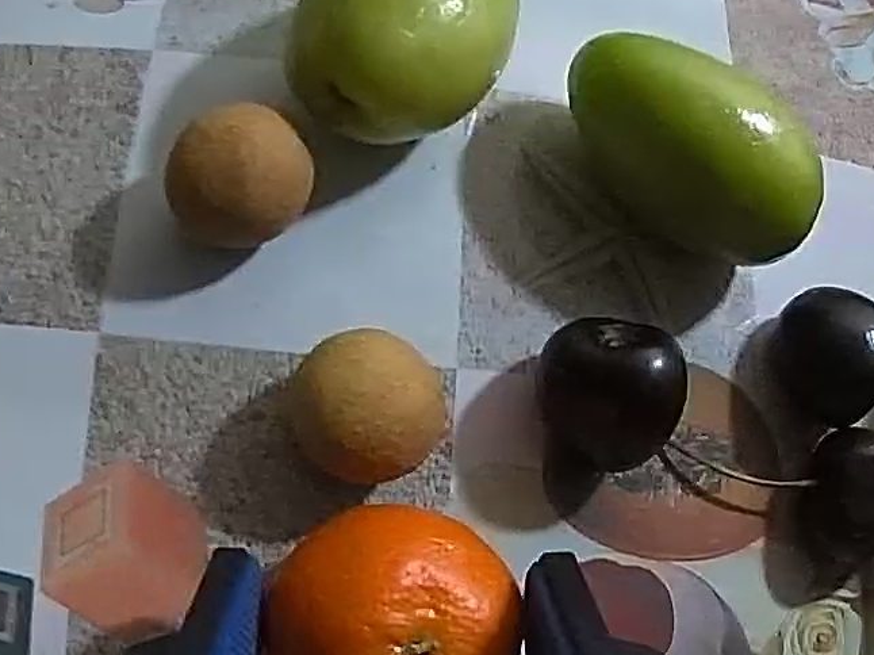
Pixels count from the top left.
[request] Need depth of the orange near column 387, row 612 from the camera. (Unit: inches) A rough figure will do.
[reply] 4 in
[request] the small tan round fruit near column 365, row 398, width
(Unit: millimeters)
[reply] 25 mm
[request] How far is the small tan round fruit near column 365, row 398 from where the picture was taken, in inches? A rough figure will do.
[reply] 5 in
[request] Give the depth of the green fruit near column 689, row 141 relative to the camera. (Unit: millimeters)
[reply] 140 mm
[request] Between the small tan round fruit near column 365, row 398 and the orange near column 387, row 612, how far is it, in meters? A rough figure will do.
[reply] 0.03 m
